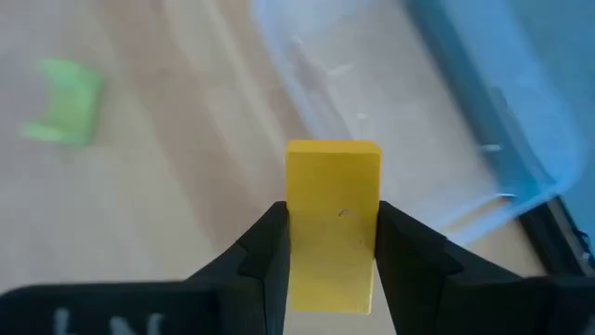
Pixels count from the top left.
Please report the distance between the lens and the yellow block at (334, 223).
Around 0.097 m
